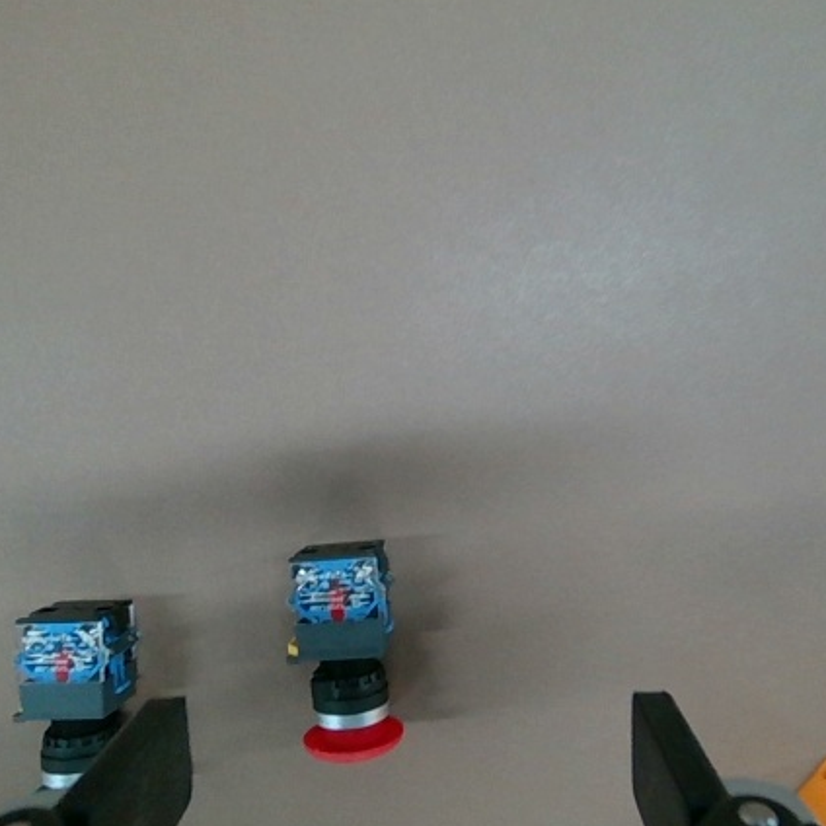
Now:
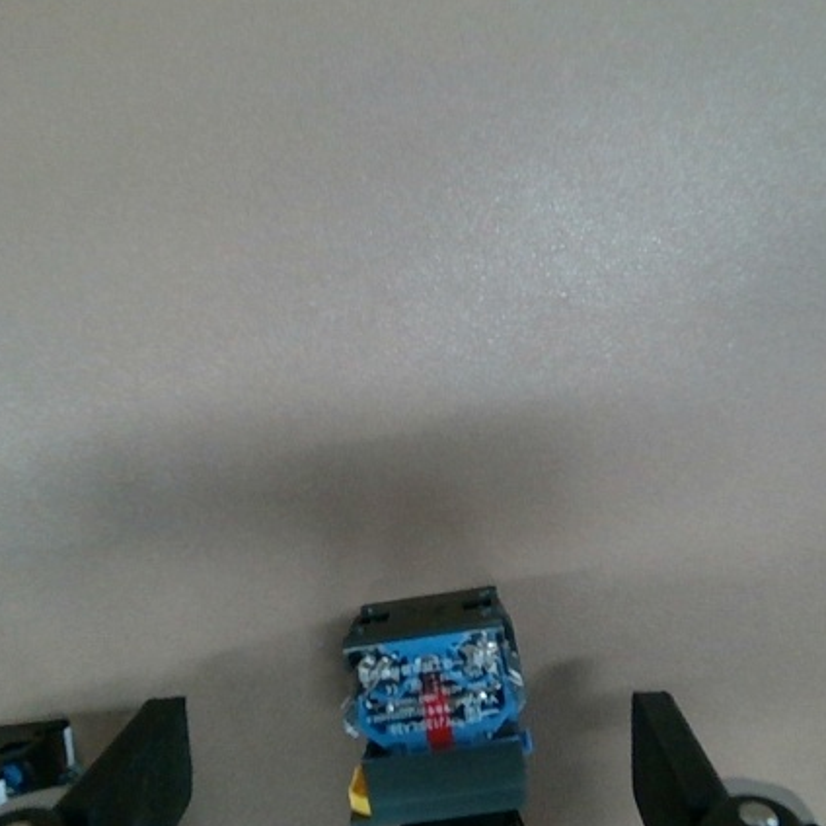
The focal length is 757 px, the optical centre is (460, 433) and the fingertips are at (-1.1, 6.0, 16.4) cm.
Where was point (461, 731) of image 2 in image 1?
[349, 612]
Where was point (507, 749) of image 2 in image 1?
[374, 624]
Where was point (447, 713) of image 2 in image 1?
[341, 602]
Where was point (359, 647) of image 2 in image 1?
[298, 563]
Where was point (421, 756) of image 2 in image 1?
[327, 625]
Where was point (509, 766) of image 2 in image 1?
[374, 634]
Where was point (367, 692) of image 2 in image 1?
[300, 587]
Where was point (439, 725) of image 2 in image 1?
[337, 608]
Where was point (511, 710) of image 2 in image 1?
[377, 603]
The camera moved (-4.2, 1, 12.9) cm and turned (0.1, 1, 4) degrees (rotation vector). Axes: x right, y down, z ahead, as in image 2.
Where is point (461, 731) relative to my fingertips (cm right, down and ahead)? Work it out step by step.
In image 1: (349, 612)
Lens distortion: small
With the camera's turn undone = (349, 612) rotated by (-0.1, -1, -4) degrees = (348, 622)
Parallax in x = 348 - 461 = -113 px
Pixels from centre = 348 - 460 = -112 px
Depth = (focal length × move right - pixels from centre × move ahead) / parallax = (757 × (-4.2) - (-112) × 12.9) / (-113) = (-3179.4 - (-1444.8)) / (-113) = -1734.6 / (-113) = 15.4 cm
Right of the camera = (x - centre x) × depth / focal length = (461 - 460) × 15.4 / 757 = 0.0 cm
Down from the camera = (y - centre y) × depth / focal length = (731 - 433) × 15.4 / 757 = 6.1 cm
From the fingertips = (right, down, depth) - fingertips = (0.0, 6.1, 15.4) - (-1.1, 6.0, 16.4) = (1.1, 0.1, -1.0) cm
If I closed now, would that point be between the fingertips? yes
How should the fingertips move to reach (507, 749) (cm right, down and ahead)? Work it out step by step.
In image 1: (374, 624)
Lens distortion: small
With the camera's turn undone = (374, 624) rotated by (-0.1, -1, -4) degrees = (374, 632)
Parallax in x = 374 - 507 = -133 px
Pixels from centre = 374 - 460 = -86 px
Depth = (focal length × move right - pixels from centre × move ahead) / parallax = (757 × (-4.2) - (-86) × 12.9) / (-133) = (-3179.4 - (-1109.4)) / (-133) = -2070 / (-133) = 15.6 cm
Right of the camera = (x - centre x) × depth / focal length = (507 - 460) × 15.6 / 757 = 1.0 cm
Down from the camera = (y - centre y) × depth / focal length = (749 - 433) × 15.6 / 757 = 6.5 cm
From the fingertips = (right, down, depth) - fingertips = (1.0, 6.5, 15.6) - (-1.1, 6.0, 16.4) = (2.1, 0.5, -0.8) cm
If I closed now, would that point be between the fingertips? maybe
